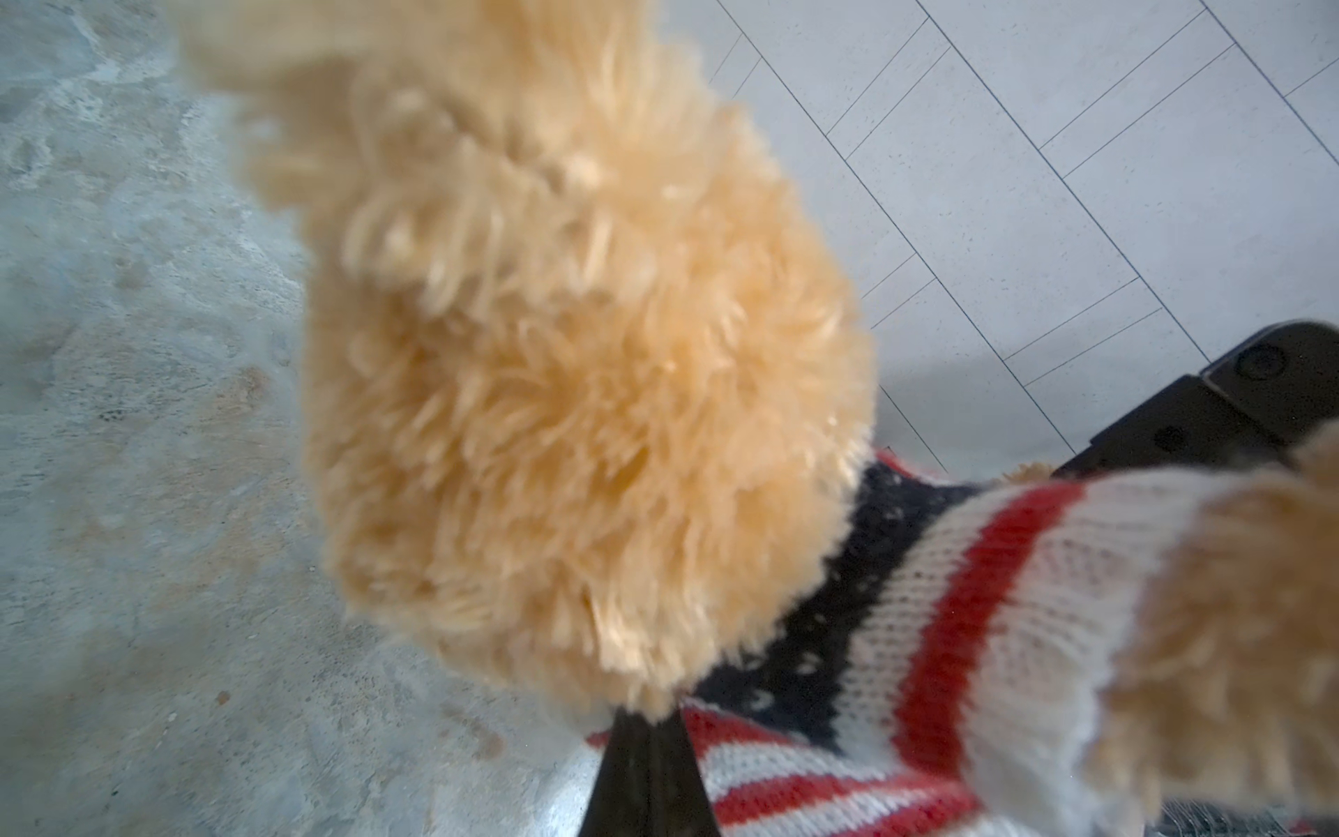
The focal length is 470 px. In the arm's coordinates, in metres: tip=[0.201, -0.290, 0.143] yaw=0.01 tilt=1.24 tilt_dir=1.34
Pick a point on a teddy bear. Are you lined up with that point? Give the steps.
Teddy bear: at (579, 363)
Where the gripper would land if lowered vertically: (437, 794)
Error right in the image ≈ -0.046 m, after correcting for the viewing angle (in raw pixels, the point is right of the landing spot)
Error up in the image ≈ 0.020 m
Image right, in the arm's axes = (cos(yaw), sin(yaw)) = (cos(0.01), sin(0.01)) = (1.000, 0.010)
Image up, in the arm's axes = (-sin(yaw), cos(yaw)) = (-0.010, 1.000)
Move = error right × image right + error up × image up = -0.046 × (1.000, 0.010) + 0.020 × (-0.010, 1.000) = (-0.046, 0.020) m
Goal = tip + move = (0.201, -0.290) + (-0.046, 0.020) = (0.155, -0.270) m
Distance to move = √((-0.046)² + 0.020²) = 0.050 m
Lined up (within 0.02 m)? 0.050 ≥ 0.02, so no
